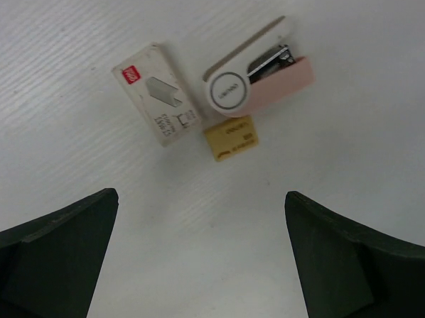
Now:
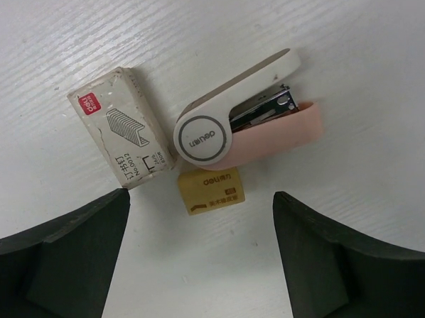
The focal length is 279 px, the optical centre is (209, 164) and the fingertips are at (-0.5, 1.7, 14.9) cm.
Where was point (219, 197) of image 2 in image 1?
[239, 143]
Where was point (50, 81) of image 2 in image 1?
[87, 62]
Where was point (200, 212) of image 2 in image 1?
[226, 158]
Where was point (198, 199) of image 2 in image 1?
[223, 146]
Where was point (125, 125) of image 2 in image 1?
[161, 90]
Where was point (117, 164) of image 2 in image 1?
[156, 124]
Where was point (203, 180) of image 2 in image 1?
[226, 130]
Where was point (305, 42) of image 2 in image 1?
[291, 11]
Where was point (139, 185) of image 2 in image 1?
[175, 140]
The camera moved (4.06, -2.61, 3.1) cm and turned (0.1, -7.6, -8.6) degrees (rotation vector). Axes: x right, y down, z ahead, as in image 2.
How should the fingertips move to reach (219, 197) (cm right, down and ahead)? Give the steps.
Match in image 1: (239, 143)
Lens distortion: small
With the camera's turn undone = (239, 143) rotated by (-0.1, 7.6, 8.6) degrees = (280, 151)
Parallax in x = 280 - 219 = 61 px
Pixels from centre = 280 - 209 = 71 px
Depth = (focal length * move right - pixels from centre * move ahead) / parallax = (279 * 4.06 - 71 * 3.1) / 61 = (1132.74 - 220.1) / 61 = 912.64 / 61 = 15.0 cm
Right of the camera = (x - centre x) * depth / focal length = (219 - 209) * 15.0 / 279 = 0.5 cm
Down from the camera = (y - centre y) * depth / focal length = (197 - 164) * 15.0 / 279 = 1.8 cm
Offset = (right, down, depth) - fingertips = (0.5, 1.8, 15.0) - (-0.5, 1.7, 14.9) = (1.0, 0.1, 0.1) cm
Between the fingers? yes
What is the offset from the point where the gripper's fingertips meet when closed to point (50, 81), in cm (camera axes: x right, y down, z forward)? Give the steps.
Match in image 1: (87, 62)
Lens distortion: small
With the camera's turn undone = (87, 62) rotated by (-0.1, 7.6, 8.6) degrees = (144, 53)
Parallax in x = 144 - 50 = 94 px
Pixels from centre = 144 - 209 = -65 px
Depth = (focal length * move right - pixels from centre * move ahead) / parallax = (279 * 4.06 - (-65) * 3.1) / 94 = (1132.74 - (-201.5)) / 94 = 1334.24 / 94 = 14.2 cm
Right of the camera = (x - centre x) * depth / focal length = (50 - 209) * 14.2 / 279 = -8.1 cm
Down from the camera = (y - centre y) * depth / focal length = (81 - 164) * 14.2 / 279 = -4.2 cm
Offset = (right, down, depth) - fingertips = (-8.1, -4.2, 14.2) - (-0.5, 1.7, 14.9) = (-7.6, -5.9, -0.7) cm
Between the fingers? no
